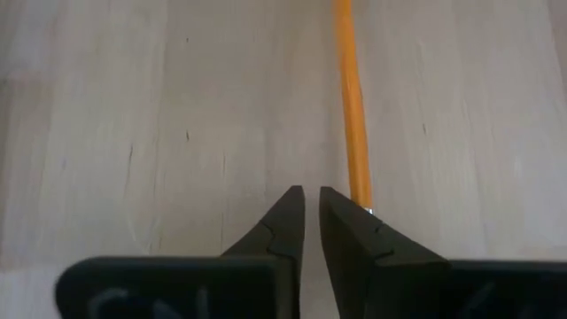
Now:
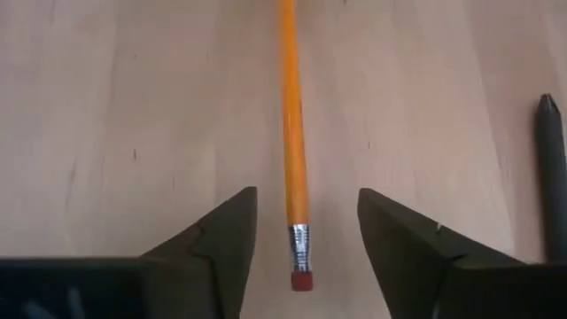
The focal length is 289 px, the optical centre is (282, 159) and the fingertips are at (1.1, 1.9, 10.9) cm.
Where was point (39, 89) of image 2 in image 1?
[97, 76]
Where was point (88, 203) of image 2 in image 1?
[144, 185]
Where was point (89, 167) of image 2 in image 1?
[145, 150]
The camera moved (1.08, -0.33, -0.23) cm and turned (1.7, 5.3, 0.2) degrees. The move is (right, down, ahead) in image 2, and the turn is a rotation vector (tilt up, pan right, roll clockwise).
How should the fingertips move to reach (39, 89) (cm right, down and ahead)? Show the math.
Same point in image 1: (97, 76)
Lens distortion: small, but the point shifts too little to triangulate reliably
Estimated depth ≈ 12.4 cm
Right of the camera ≈ -10.6 cm
Down from the camera ≈ -3.1 cm
Offset = (right, down, depth) − fingertips = (-10.6, -3.1, 12.4) − (1.1, 1.9, 10.9) = (-11.7, -5.0, 1.5) cm
Between the fingers? no
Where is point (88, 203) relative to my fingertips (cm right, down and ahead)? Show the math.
Same point in image 1: (144, 185)
Lens distortion: small, but the point shifts too little to triangulate reliably
Estimated depth ≈ 11.6 cm
Right of the camera = (x − centre x) × depth ÷ focal length = (88 − 282) × 11.6 ÷ 289 = -7.8 cm
Down from the camera = (y − centre y) × depth ÷ focal length = (203 − 159) × 11.6 ÷ 289 = 1.8 cm
Offset = (right, down, depth) − fingertips = (-7.8, 1.8, 11.6) − (1.1, 1.9, 10.9) = (-8.9, -0.1, 0.7) cm
Between the fingers? no
